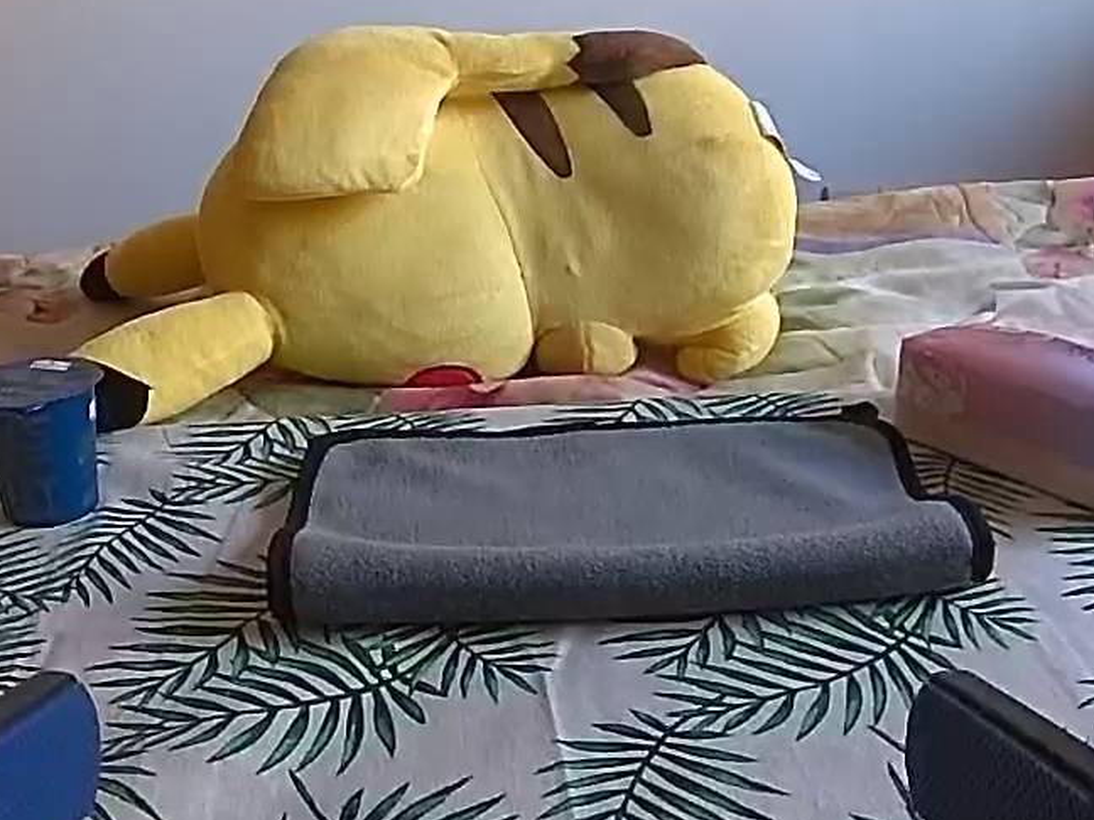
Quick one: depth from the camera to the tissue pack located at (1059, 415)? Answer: Roughly 567mm.
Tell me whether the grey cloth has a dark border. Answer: Yes, the grey cloth has a dark border along its edges.
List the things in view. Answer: In view are a yellow plush toy, a folded grey cloth with dark edging, a blue cup-shaped container, a pink pack, a leaf-print cloth, a floral fabric and two gripper fingers.
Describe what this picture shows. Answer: A folded grey cloth lies on a leaf-patterned fabric between two gripper fingers, with a big yellow plush toy lying on its side behind it.
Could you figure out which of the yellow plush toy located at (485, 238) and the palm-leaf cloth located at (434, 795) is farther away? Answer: The yellow plush toy is more distant.
